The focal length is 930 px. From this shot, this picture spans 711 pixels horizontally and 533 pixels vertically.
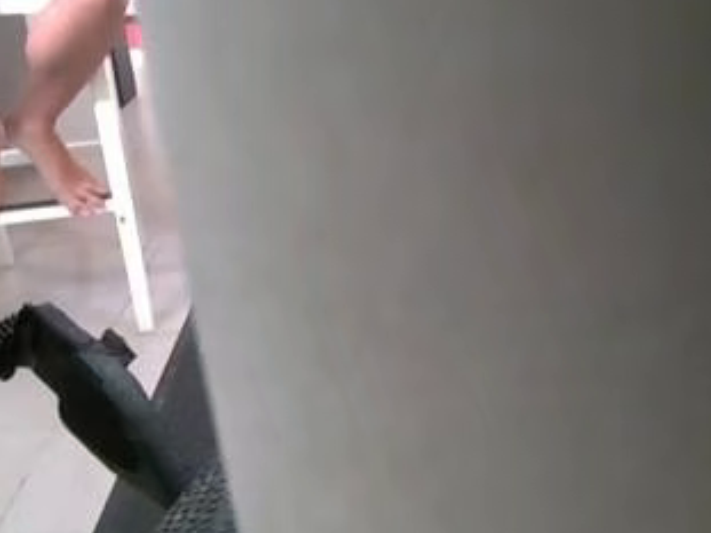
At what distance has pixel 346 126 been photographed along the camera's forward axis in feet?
0.157

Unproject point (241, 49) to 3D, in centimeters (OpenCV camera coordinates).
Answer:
(-0.6, -1.1, 5.0)

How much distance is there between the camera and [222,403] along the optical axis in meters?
0.063

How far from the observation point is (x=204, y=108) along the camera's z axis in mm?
53

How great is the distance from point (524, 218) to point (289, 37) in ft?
0.049

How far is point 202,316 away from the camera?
61 mm

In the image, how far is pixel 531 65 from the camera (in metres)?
0.044

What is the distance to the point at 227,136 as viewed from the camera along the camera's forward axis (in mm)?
52

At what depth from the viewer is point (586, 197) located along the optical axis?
1.78 inches

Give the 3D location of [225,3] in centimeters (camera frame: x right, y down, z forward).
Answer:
(-0.7, -1.4, 4.9)

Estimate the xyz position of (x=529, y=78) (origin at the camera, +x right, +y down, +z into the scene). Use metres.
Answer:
(0.008, -0.009, 0.044)

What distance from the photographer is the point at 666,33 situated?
4.1cm

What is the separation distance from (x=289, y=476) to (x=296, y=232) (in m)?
0.017

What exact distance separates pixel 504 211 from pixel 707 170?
0.034ft

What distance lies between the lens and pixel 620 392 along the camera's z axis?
4.9cm

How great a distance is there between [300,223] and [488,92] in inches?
0.51
